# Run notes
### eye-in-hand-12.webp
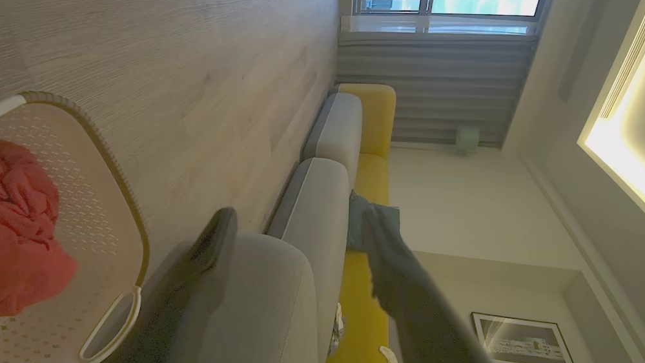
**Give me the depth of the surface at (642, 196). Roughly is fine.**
2.2 metres

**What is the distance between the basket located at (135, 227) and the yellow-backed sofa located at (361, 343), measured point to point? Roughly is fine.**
1.4 metres

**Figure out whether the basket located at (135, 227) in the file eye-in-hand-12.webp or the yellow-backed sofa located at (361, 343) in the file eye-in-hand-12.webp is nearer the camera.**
the basket

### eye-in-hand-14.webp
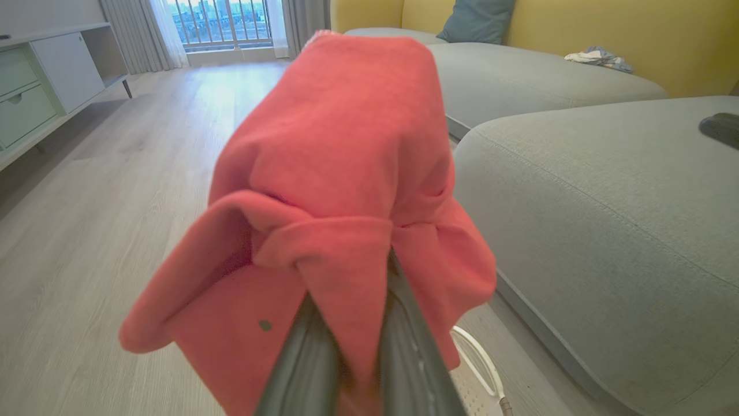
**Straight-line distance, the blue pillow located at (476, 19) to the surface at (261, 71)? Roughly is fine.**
2.0 metres

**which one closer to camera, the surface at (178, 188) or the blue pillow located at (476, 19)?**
the surface at (178, 188)

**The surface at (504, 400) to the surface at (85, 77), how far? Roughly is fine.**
2.1 metres

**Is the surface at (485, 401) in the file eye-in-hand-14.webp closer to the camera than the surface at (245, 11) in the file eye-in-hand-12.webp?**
yep

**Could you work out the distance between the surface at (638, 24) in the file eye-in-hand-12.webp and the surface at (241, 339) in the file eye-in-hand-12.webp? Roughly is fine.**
3.3 metres

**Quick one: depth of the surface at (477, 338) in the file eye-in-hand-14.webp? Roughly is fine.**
0.6 metres

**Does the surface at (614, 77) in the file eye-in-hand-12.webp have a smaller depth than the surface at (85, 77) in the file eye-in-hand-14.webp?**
nope

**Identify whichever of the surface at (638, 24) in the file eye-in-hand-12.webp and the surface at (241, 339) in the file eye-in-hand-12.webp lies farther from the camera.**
the surface at (638, 24) in the file eye-in-hand-12.webp

